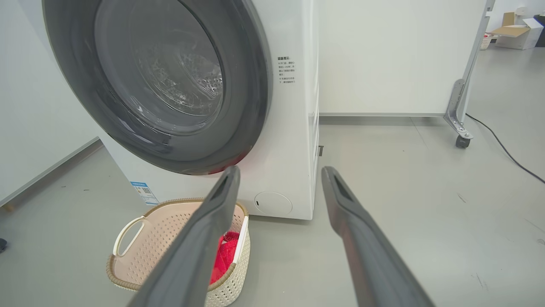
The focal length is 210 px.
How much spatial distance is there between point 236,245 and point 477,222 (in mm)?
643

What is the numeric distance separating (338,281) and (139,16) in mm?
679

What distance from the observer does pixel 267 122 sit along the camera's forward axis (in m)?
0.415

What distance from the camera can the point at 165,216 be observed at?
0.547 meters

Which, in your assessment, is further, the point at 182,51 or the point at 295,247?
the point at 295,247

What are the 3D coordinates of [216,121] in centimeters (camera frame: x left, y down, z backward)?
(10.7, -6.3, -41.4)

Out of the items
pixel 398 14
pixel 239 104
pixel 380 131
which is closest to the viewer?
pixel 239 104

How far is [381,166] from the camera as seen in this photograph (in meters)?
0.770

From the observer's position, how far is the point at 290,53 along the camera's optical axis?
332 mm

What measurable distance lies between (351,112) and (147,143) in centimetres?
85.6

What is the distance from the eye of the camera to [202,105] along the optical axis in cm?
46.1

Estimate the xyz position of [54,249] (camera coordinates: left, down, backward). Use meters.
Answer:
(0.688, 0.304, -0.628)

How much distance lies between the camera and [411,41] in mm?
754

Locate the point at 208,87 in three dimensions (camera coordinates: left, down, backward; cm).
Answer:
(12.9, -13.7, -43.4)

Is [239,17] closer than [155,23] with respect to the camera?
Yes

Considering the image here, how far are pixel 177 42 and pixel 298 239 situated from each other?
0.536m

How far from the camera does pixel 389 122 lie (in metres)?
1.019

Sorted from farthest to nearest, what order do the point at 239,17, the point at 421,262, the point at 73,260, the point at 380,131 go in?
the point at 380,131 > the point at 73,260 > the point at 421,262 > the point at 239,17

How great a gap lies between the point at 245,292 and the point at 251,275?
0.130 feet

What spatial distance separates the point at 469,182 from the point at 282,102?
0.707 meters

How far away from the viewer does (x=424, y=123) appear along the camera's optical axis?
96.7cm

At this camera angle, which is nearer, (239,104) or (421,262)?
(239,104)

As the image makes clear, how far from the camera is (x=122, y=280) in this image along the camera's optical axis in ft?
1.225
